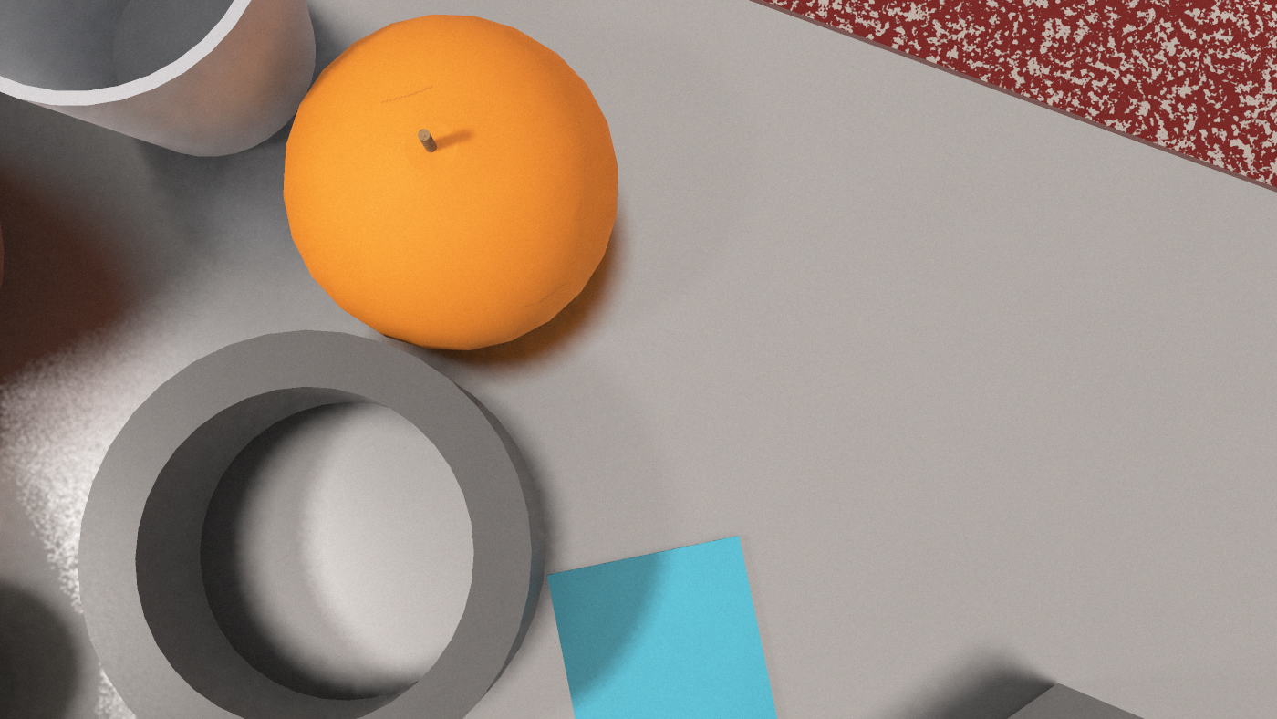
**Question:** How far is pixel (1074, 181) beyond pixel (410, 175) as seen from the camera, in centimetres? A rough figure will do.
**Answer:** 7

**Question:** Give an estimate of the distance between pixel (1074, 181) and pixel (97, 610). Give it in centimetres. A rough figure will do.
**Answer:** 26

**Question:** Tell me the distance from the camera to pixel (151, 466). Give it in centimetres. A rough figure will do.
**Answer:** 33

**Question:** How far does pixel (449, 357) lie from the point of view of this shot, in centimetres? A rough figure will do.
**Answer:** 38

**Question:** Is pixel (97, 610) more distant from the camera than 20 cm?
**Answer:** yes

**Question:** What's the range from the camera to pixel (281, 109), in centimetres? A rough figure will do.
**Answer:** 37

**Question:** Give the depth of pixel (468, 526) relative to the camera. Give it in centimetres. A rough figure will do.
**Answer:** 38

**Question:** How far is pixel (468, 526) away from pixel (410, 175), in centimetres? A rough figure will do.
**Answer:** 10

